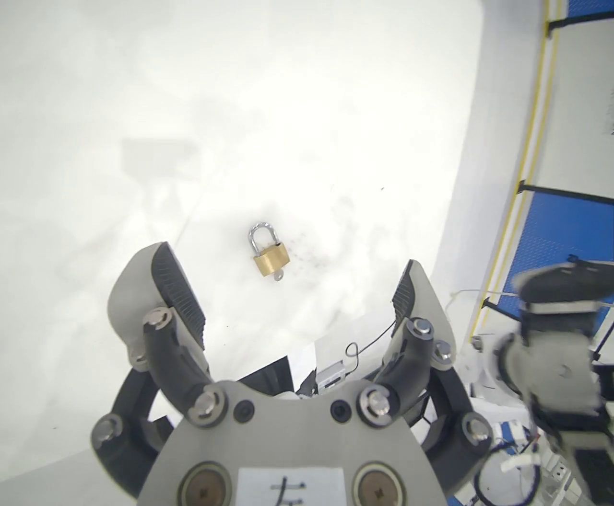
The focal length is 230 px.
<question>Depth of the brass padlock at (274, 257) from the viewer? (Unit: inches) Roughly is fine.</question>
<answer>Approximately 12 inches.</answer>
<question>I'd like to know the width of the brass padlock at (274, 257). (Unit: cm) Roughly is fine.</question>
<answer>Approximately 4 centimeters.</answer>
